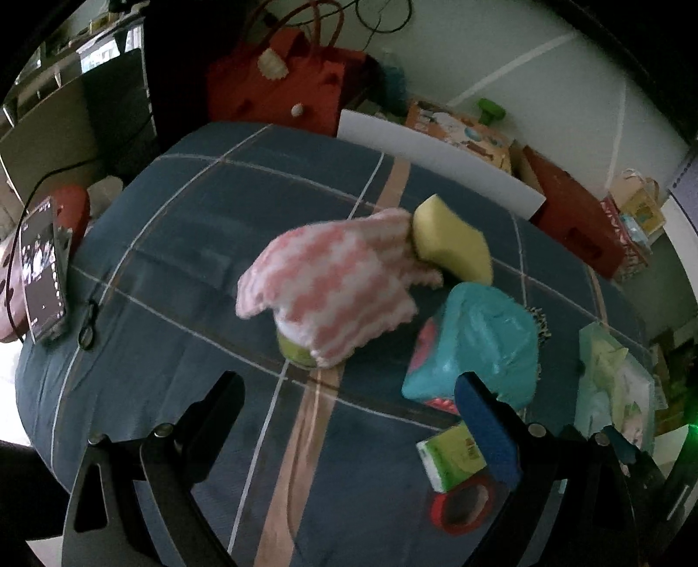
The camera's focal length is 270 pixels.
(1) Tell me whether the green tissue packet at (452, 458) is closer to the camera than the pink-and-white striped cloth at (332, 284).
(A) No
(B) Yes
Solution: (A)
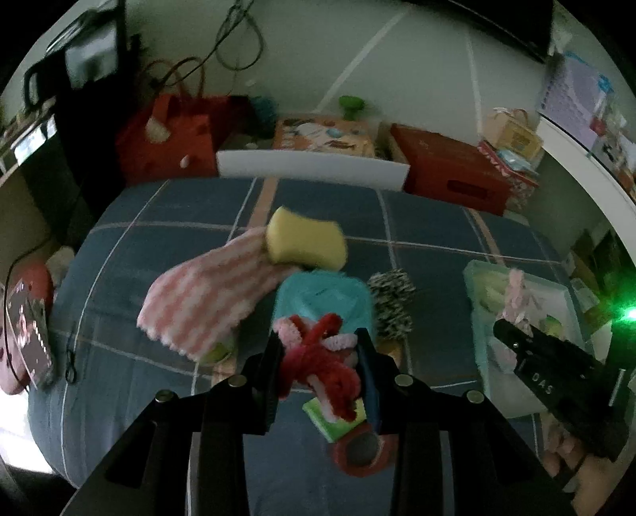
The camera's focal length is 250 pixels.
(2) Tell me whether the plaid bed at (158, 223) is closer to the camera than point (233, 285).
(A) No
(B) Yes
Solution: (A)
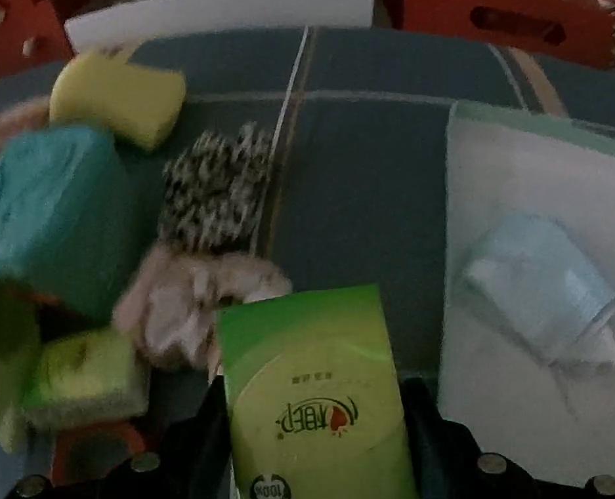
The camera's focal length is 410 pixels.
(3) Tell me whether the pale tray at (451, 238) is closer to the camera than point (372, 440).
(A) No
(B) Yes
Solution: (A)
